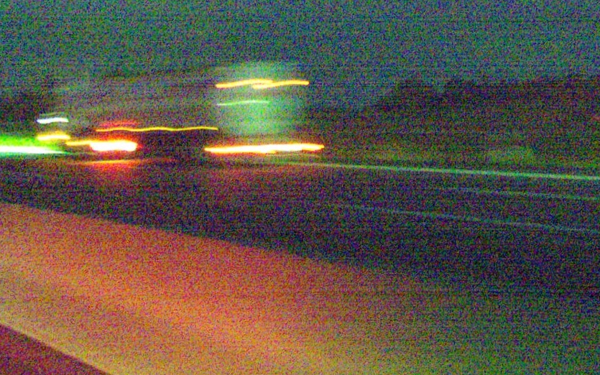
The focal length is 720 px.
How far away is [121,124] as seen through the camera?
96.1 feet

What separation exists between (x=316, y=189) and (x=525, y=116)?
18522 millimetres

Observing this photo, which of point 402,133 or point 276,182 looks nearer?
point 276,182

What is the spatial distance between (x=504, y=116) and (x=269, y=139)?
579 inches

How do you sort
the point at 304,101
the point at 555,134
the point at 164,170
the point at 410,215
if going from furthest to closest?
the point at 555,134 → the point at 164,170 → the point at 304,101 → the point at 410,215

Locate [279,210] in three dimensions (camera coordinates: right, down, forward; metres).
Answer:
(-0.33, 0.39, 12.70)

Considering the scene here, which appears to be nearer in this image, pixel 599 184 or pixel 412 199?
pixel 412 199

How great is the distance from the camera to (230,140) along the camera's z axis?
23841mm

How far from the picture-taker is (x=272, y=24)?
2194cm

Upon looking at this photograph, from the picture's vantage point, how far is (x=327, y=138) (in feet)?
76.9

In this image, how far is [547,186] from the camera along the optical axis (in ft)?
50.5

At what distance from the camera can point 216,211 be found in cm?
1316

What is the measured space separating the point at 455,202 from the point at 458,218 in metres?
2.15

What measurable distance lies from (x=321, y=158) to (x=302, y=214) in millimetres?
10872

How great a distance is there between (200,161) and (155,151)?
9.71 ft

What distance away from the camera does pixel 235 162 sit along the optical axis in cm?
2328

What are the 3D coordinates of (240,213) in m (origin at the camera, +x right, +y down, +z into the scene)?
(-0.99, 0.42, 12.64)

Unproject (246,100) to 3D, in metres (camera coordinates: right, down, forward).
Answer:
(-1.64, -2.67, 22.76)

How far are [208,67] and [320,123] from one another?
4372 millimetres

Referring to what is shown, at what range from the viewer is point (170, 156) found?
2629 cm

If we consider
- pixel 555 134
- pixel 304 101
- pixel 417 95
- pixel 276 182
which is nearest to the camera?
pixel 276 182

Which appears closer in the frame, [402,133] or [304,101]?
[304,101]

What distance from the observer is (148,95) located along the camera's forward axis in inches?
1078
